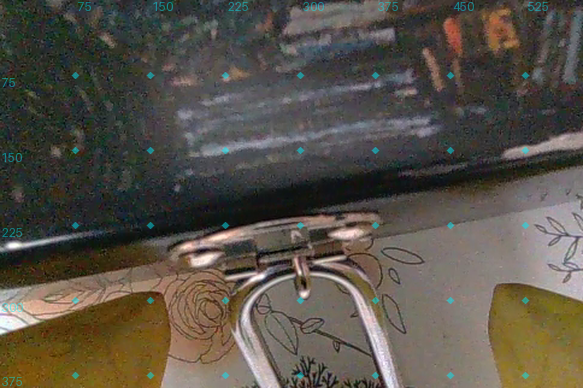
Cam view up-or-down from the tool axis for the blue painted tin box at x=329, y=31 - up
